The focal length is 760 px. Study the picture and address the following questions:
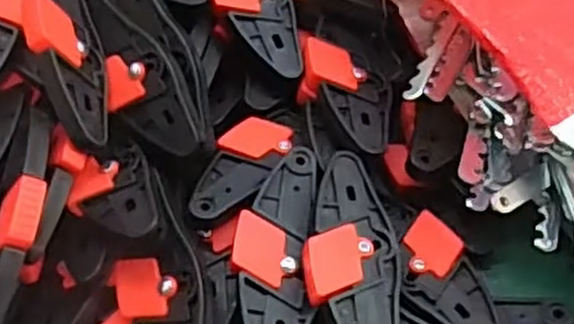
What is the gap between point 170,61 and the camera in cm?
40.4

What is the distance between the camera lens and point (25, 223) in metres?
0.342

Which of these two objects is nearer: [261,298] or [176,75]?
[261,298]

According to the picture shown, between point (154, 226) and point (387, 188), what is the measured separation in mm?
157

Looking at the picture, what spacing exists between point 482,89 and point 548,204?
0.073 meters

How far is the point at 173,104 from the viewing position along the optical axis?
39.9 cm

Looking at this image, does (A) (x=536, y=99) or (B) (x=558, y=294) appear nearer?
(A) (x=536, y=99)

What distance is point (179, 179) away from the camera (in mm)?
413

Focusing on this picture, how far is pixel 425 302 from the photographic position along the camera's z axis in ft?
1.285

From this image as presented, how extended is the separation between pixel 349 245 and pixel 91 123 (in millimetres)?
144

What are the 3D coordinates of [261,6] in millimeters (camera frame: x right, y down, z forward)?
(-15, -92, 450)

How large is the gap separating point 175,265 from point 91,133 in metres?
0.079

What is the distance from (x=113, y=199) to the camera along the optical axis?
14.87 inches

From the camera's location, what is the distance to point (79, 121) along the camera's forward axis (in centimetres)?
37.5

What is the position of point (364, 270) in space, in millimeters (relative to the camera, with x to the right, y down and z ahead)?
(37, 53, 371)

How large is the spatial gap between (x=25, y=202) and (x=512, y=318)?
0.826ft

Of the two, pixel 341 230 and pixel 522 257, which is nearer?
pixel 341 230

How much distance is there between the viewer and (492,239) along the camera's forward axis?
43.5cm

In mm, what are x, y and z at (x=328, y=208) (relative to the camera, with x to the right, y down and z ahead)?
(20, 23, 387)

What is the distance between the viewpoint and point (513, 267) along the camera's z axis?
1.410ft

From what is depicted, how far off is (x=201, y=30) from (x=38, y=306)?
18.1cm
